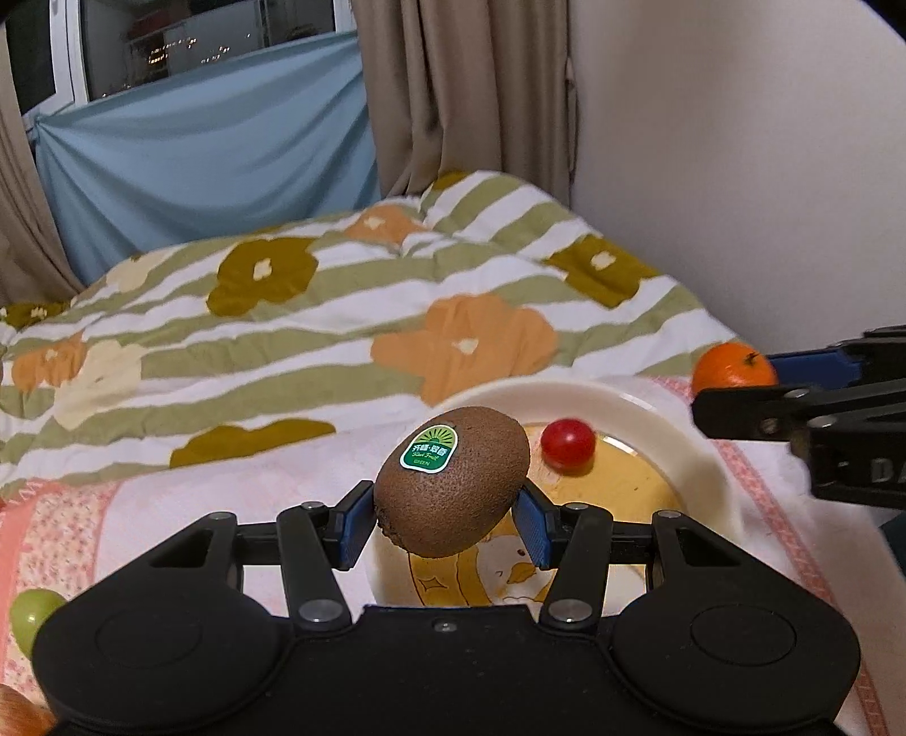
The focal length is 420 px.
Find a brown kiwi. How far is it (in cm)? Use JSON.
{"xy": [453, 479], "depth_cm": 12.7}
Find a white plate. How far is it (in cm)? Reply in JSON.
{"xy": [666, 424], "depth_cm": 23.6}
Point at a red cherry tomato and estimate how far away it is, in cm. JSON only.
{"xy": [568, 445], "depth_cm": 23.6}
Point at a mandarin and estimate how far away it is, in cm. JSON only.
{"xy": [733, 365], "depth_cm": 13.2}
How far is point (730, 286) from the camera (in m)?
0.785
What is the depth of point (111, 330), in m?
0.711
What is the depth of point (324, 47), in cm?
91.8
